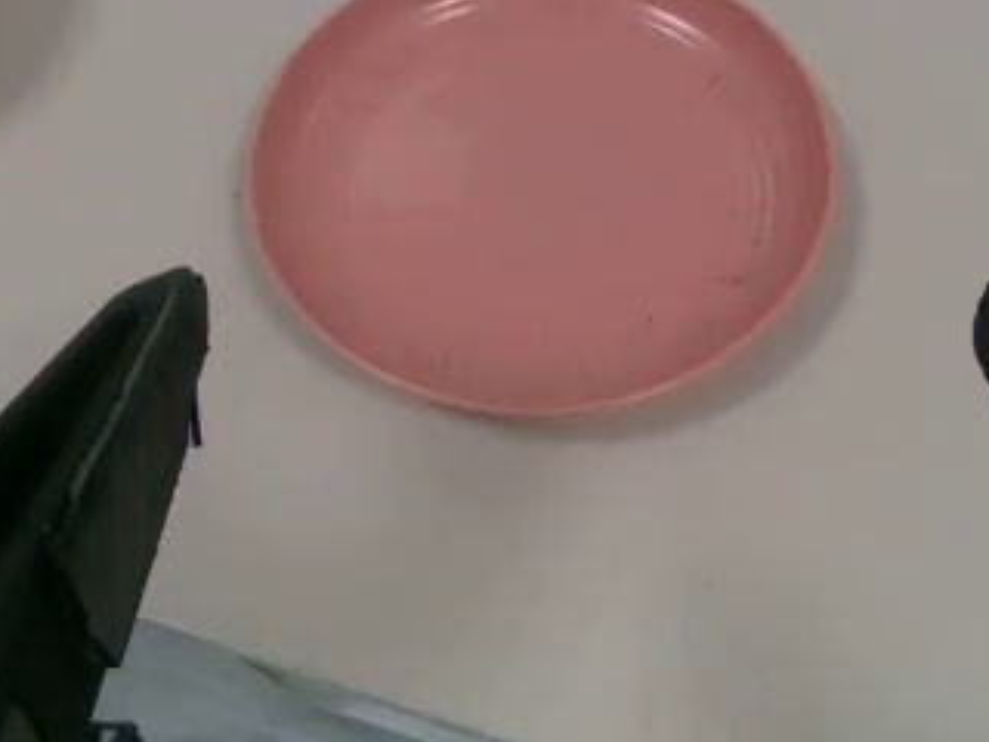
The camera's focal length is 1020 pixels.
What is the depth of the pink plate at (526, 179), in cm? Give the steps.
Actual size ≈ 18.4 cm
Edges: (245, 179), (829, 179)
Size in pixels = 829 - 245 = 584 px
Depth = focal length × actual size / size in pixels = 1020 × 18.4 / 584 = 32.1 cm
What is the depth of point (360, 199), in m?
0.336
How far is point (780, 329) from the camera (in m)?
0.318
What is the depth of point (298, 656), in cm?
26.3
